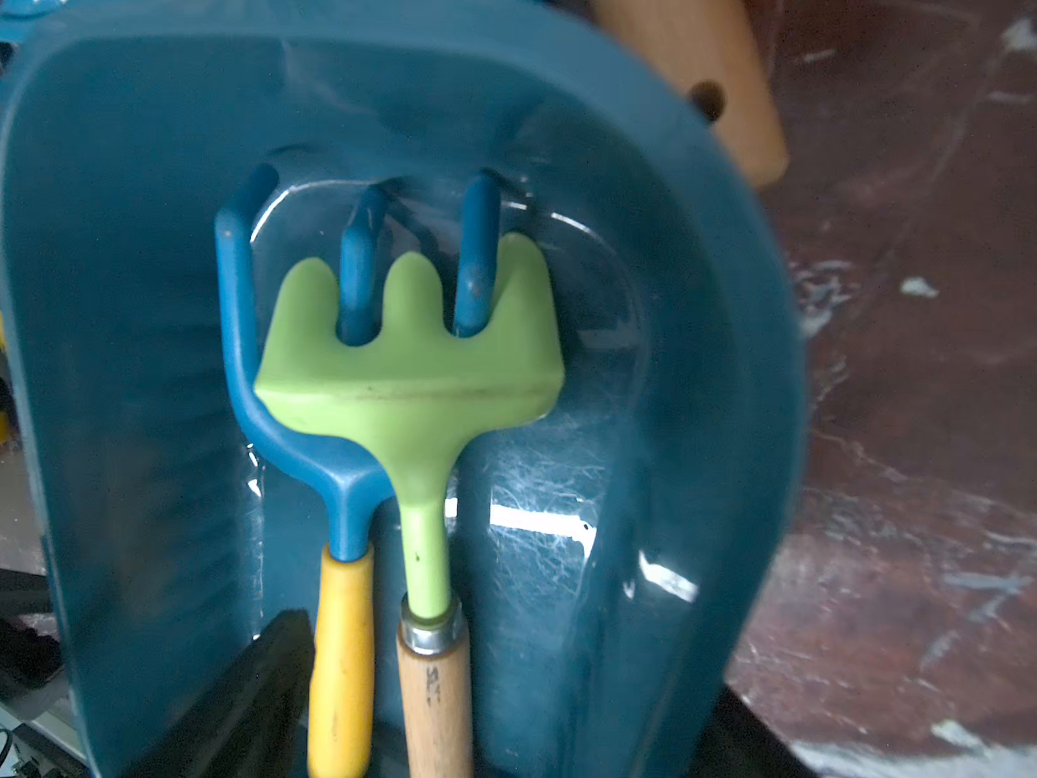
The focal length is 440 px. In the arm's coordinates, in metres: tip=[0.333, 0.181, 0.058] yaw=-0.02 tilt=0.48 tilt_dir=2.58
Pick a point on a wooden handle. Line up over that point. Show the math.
Wooden handle: pixel (437, 707)
Spot straight below the gripper: (524, 528)
Error right in the image ≈ -0.019 m
Error up in the image ≈ -0.050 m
Image right, in the arm's axes = (cos(yaw), sin(yaw)) = (cos(-0.02), sin(-0.02)) = (1.000, -0.020)
Image up, in the arm's axes = (-sin(yaw), cos(yaw)) = (0.020, 1.000)
Move = error right · image right + error up · image up = -0.019 · (1.000, -0.020) + (-0.050) · (0.020, 1.000) = (-0.020, -0.050) m
New position = tip + move = (0.333, 0.181) + (-0.020, -0.050) = (0.313, 0.131) m
Length of the move = √((-0.020)² + (-0.050)²) = 0.054 m
Lined up before the move (within 0.02 m)? 0.054 ≥ 0.02, so no
